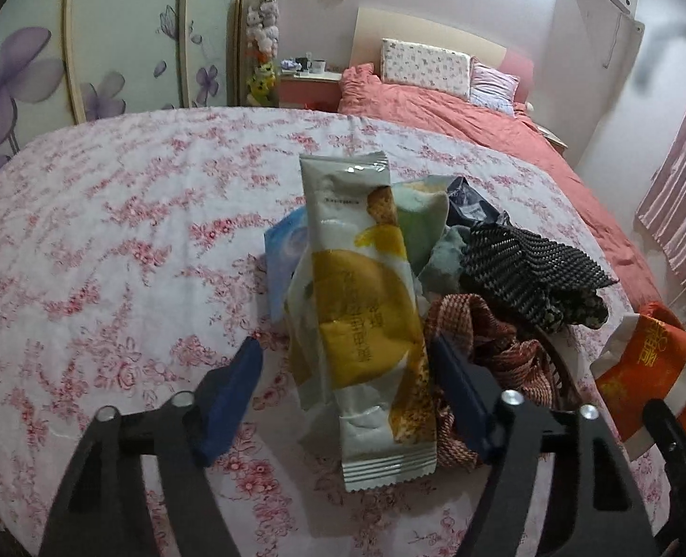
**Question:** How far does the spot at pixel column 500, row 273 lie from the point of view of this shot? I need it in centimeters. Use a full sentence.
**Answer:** The camera's distance to the spot at pixel column 500, row 273 comes out to 13.8 cm.

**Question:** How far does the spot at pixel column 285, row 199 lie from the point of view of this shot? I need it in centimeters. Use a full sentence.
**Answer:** The camera's distance to the spot at pixel column 285, row 199 comes out to 23.9 cm.

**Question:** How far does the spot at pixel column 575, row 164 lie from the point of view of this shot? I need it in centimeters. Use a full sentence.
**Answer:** The camera's distance to the spot at pixel column 575, row 164 comes out to 224.1 cm.

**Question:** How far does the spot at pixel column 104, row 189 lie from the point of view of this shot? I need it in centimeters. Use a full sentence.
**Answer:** The camera's distance to the spot at pixel column 104, row 189 comes out to 22.6 cm.

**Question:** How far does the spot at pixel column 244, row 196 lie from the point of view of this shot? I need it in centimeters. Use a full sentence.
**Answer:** The camera's distance to the spot at pixel column 244, row 196 comes out to 23.6 cm.

